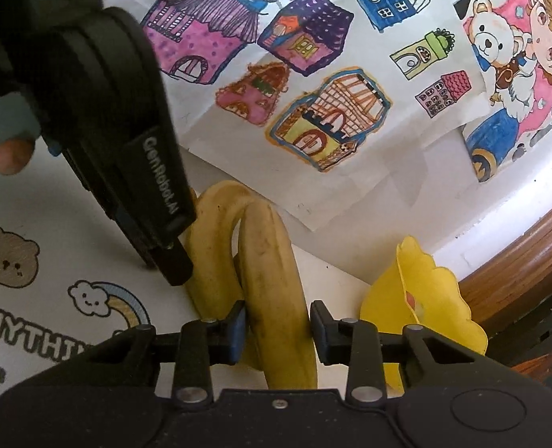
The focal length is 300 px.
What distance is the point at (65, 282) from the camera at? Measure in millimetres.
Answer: 129 mm, roughly.
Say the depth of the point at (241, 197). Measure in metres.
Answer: Close to 0.216 m.
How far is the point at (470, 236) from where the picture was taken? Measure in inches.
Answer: Depth: 16.2 in.
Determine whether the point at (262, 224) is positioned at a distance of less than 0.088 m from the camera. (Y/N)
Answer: N
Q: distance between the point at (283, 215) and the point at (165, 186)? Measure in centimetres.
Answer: That's roughly 23.6 cm.
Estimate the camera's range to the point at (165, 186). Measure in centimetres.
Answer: That's 8.6 cm.
